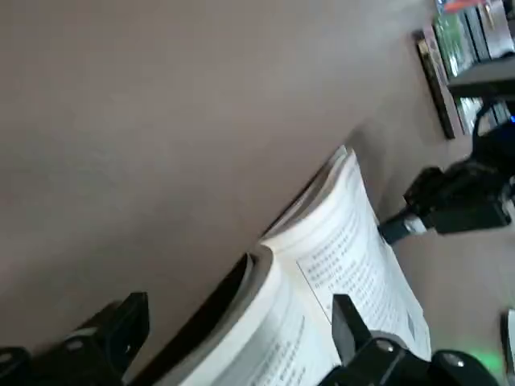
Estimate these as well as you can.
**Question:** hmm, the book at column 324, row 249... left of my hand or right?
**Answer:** Right

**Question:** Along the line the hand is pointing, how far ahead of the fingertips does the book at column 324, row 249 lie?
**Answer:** 0.068 m

